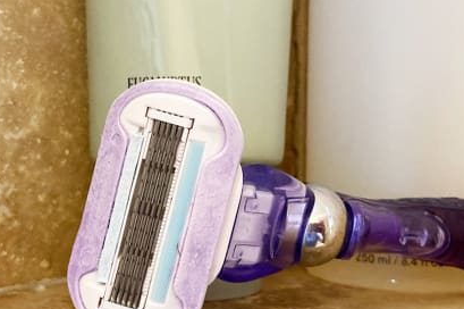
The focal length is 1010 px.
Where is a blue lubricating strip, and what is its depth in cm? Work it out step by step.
Pixel: (176, 222)
Edges: (155, 301), (196, 141)
Size in the image = √((196 − 155)² + (301 − 141)²) = 165 px
Actual size ≈ 3.0 cm
Depth = focal length × actual size ÷ size in the image = 1010 × 3.0 ÷ 165 = 18.4 cm
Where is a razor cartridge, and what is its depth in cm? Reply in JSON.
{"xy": [157, 213], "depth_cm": 18.6}
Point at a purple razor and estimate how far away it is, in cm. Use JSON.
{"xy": [286, 222], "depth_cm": 20.2}
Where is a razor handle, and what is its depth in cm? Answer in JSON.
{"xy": [427, 236], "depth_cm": 22.2}
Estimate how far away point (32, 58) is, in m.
0.234
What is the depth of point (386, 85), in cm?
24.0
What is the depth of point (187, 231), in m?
0.183
